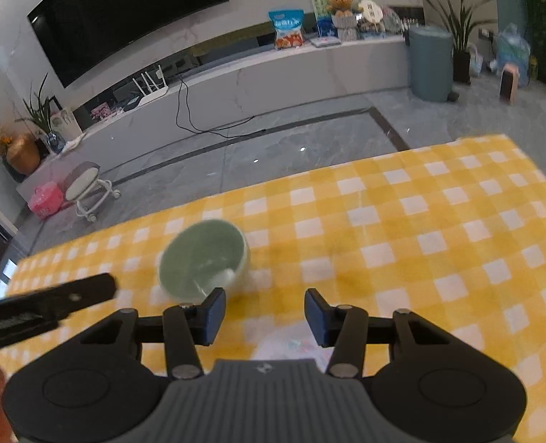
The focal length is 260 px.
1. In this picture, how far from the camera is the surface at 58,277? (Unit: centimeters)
38.7
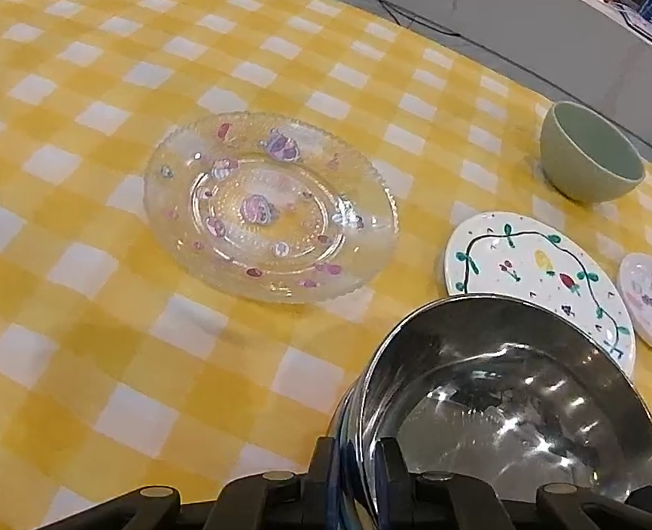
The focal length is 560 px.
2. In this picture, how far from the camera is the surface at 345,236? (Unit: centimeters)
33.5
